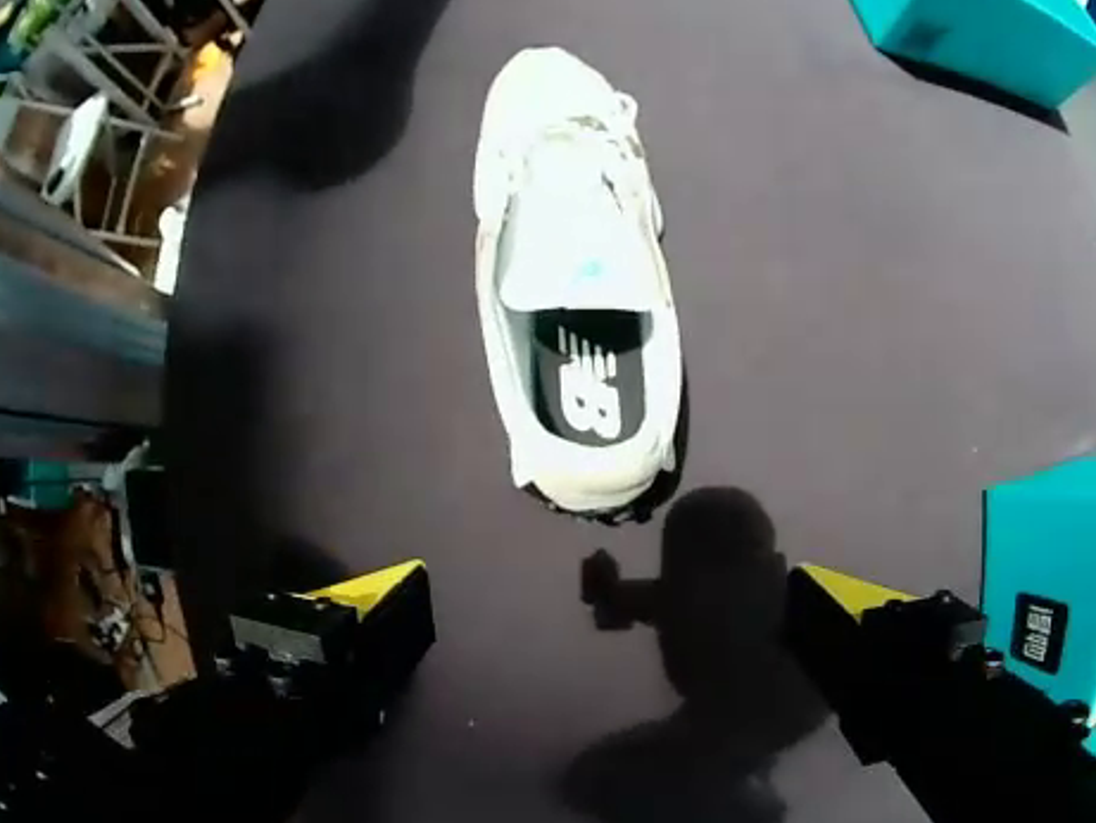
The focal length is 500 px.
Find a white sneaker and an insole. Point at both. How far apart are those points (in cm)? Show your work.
White sneaker: pixel (574, 293), depth ~ 21.0 cm
Insole: pixel (586, 353), depth ~ 26.6 cm
Difference in the image plane ~ 2.1 cm
Depth difference = 26.6 - 21.0 = 5.6 cm
Straight-line distance = sqrt(difference in the image plane**2 + depth difference**2) = sqrt(2.1**2 + 5.6**2) = 6.0 cm
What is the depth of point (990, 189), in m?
0.341
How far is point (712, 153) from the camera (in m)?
0.327
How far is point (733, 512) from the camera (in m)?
0.298
